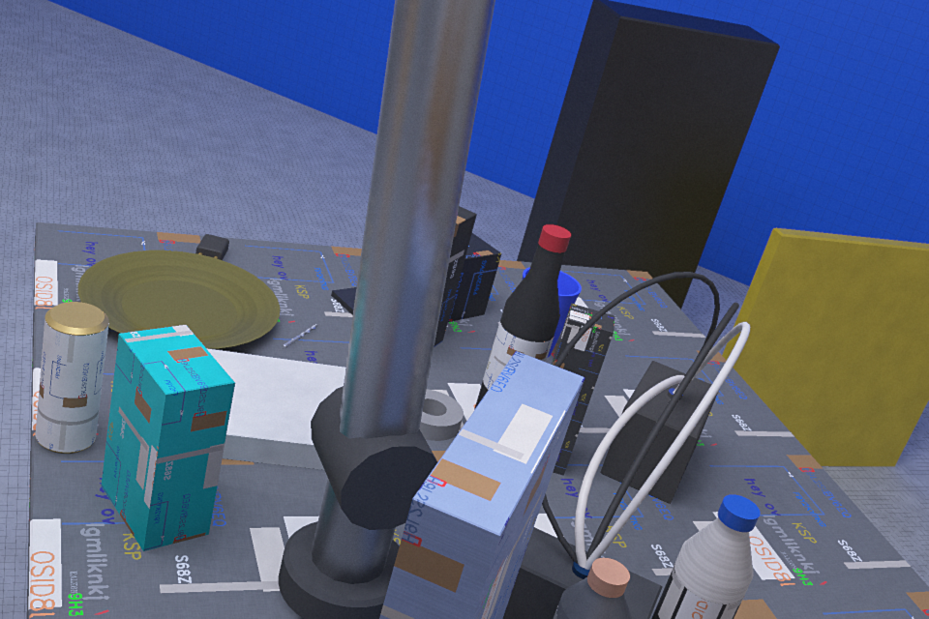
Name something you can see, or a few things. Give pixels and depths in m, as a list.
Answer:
- box (165, 434): 0.893 m

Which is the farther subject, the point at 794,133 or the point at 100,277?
the point at 794,133

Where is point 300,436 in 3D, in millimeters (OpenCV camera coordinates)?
(-158, 122, 1089)

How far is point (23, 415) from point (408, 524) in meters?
1.712

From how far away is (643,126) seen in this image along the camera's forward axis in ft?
7.785

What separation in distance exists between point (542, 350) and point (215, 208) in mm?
2102

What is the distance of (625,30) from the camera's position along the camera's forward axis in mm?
2247

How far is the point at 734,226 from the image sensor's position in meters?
3.529

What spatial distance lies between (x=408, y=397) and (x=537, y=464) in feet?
0.609

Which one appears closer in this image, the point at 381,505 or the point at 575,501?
the point at 381,505

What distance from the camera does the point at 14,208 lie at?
2.847 m

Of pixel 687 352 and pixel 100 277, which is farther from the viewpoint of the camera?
pixel 687 352

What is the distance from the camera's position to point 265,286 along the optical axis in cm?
135.7

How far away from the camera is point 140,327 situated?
1.236 metres

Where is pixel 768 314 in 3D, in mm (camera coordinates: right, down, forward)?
(641, 11, 2385)

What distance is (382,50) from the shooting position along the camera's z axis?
151.62 inches

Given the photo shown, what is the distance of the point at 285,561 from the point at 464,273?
21.82 inches

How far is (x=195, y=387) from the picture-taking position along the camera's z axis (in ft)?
2.918
